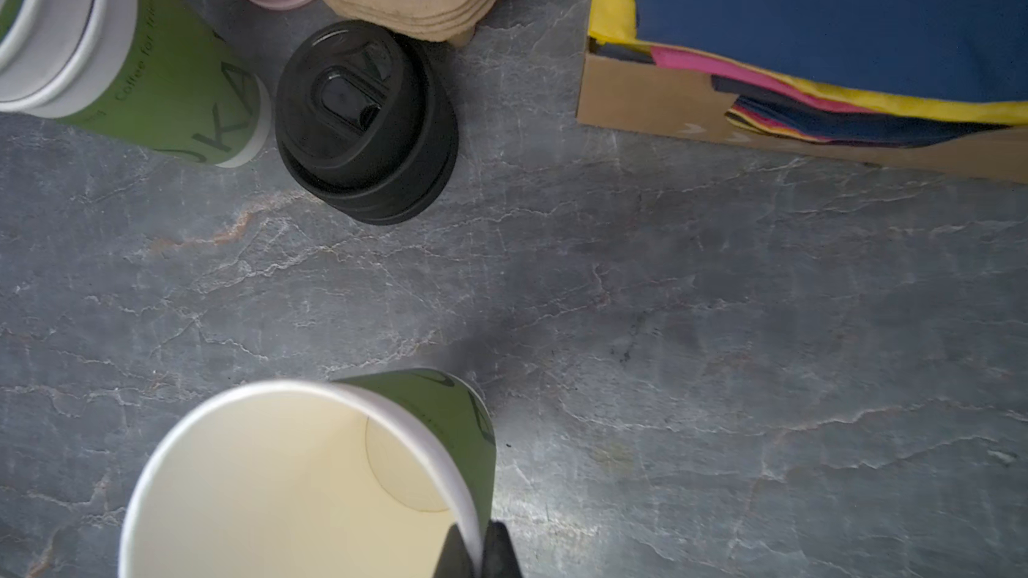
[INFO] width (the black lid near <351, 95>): 3 inches
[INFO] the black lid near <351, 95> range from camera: 8 inches
